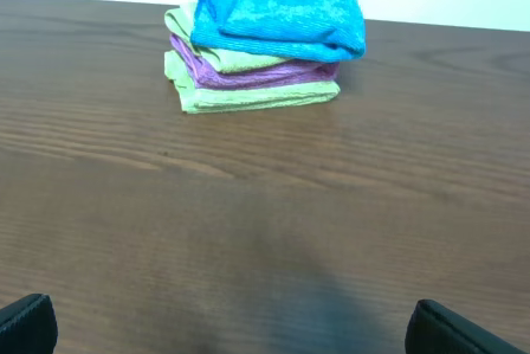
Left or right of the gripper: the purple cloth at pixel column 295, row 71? right
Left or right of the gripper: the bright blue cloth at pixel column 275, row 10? right
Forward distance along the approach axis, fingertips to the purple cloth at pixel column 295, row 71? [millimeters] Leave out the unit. 297
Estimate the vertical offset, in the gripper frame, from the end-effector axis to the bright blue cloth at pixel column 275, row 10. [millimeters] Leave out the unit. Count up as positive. 59
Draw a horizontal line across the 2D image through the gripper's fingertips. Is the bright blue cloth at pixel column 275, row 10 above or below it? above
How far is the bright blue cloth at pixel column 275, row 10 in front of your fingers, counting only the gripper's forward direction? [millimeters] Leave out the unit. 286
